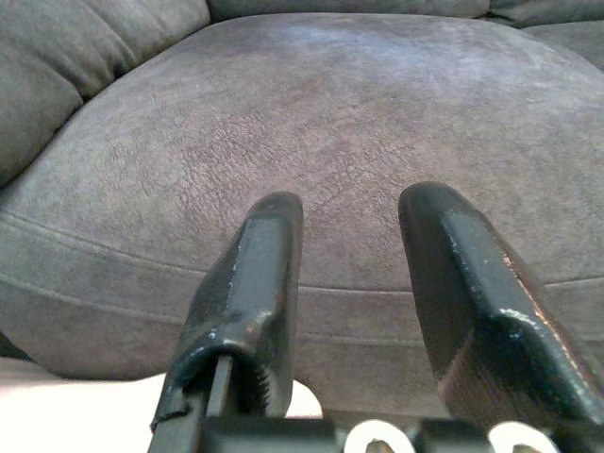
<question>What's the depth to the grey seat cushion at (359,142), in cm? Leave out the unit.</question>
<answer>25.8</answer>
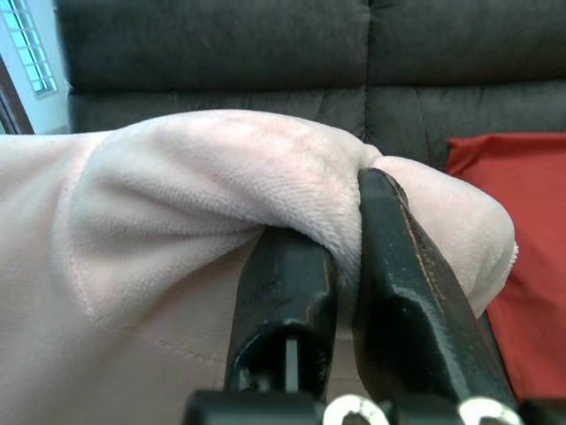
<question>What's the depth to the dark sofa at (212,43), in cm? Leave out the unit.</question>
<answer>72.3</answer>
